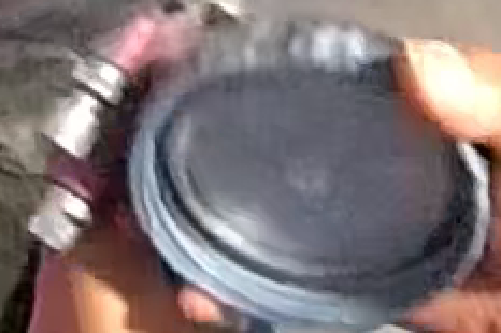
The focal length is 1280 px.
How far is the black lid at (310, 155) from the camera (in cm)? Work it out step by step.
Edge pixels: (126, 173), (489, 173)
Actual span ≈ 10.2 cm
Span in the image = 489 − 126 = 363 px
Distance from the camera = focal length × actual span ÷ span in the image = 1280 × 10.2 ÷ 363 = 36.0 cm
